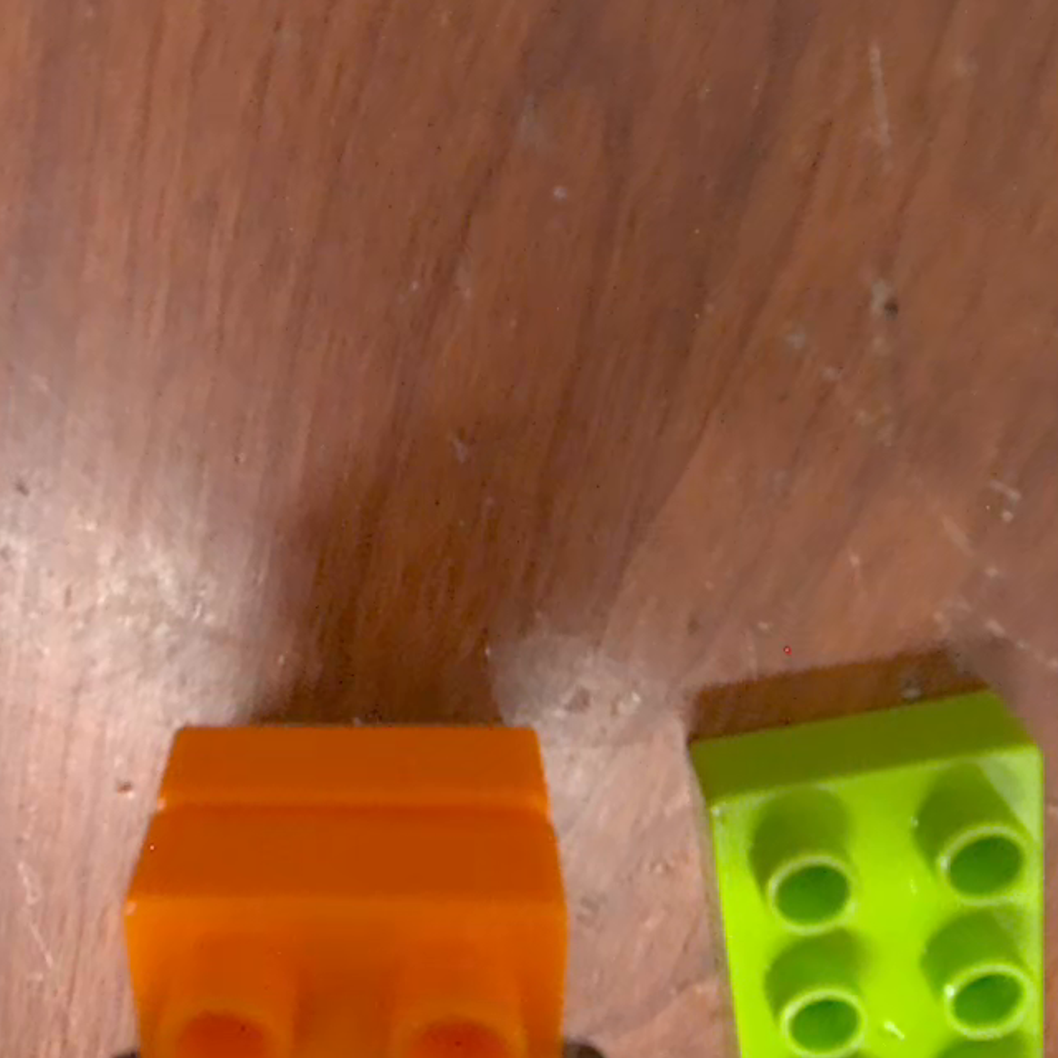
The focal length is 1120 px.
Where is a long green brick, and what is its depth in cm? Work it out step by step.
Pixel: (878, 812)
Edge pixels: (735, 1015), (1041, 968)
Span in pixels = sqrt((1041 - 735)**2 + (1015 - 968)**2) = 310 px
Real span ~ 3.0 cm
Depth = focal length * real span / span in pixels = 1120 * 3.0 / 310 = 10.8 cm
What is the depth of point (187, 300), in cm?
10.3
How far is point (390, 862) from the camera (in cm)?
8.2
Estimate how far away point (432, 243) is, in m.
0.100
